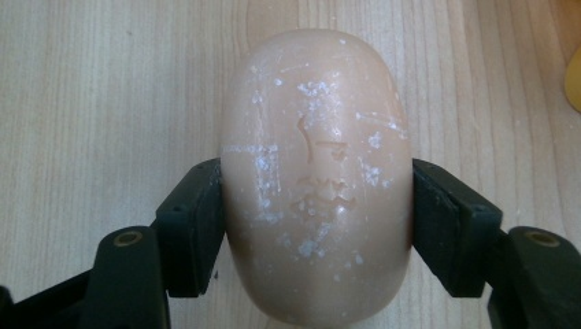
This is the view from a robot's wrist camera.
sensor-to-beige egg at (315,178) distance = 7.1 cm
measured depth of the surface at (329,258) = 7.2 cm
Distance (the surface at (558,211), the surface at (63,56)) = 21.5 cm
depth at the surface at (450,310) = 11.2 cm
